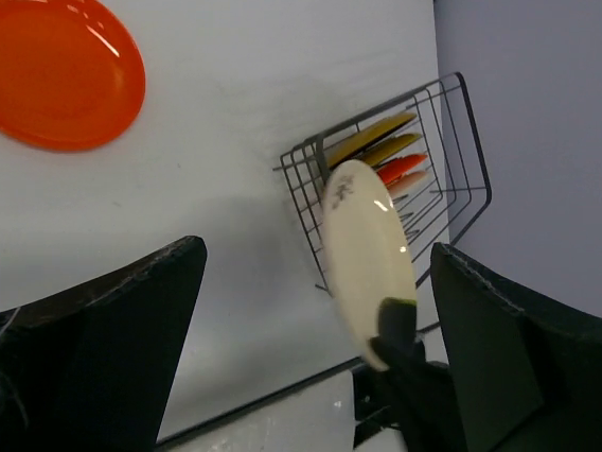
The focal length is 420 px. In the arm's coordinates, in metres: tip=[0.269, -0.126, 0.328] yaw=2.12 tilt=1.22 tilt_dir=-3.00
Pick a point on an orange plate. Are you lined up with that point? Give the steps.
Orange plate: at (69, 75)
Going straight down, the gripper lands at: (56, 255)
Error right in the picture ≈ -0.008 m, after correcting for the viewing angle (in raw pixels, the point is right of the landing spot)
Error up in the picture ≈ 0.162 m
Picture right, in the arm's axes = (cos(yaw), sin(yaw)) = (cos(2.12), sin(2.12)) = (-0.522, 0.853)
Picture up, in the arm's axes = (-sin(yaw), cos(yaw)) = (-0.853, -0.522)
Move = error right * picture right + error up * picture up = -0.008 * (-0.522, 0.853) + 0.162 * (-0.853, -0.522) = (-0.134, -0.091) m
Goal = tip + move = (0.269, -0.126) + (-0.134, -0.091) = (0.135, -0.217) m
Length of the move = sqrt((-0.134)^2 + (-0.091)^2) = 0.162 m
Lined up (within 0.02 m)? 0.162 >= 0.02, so no
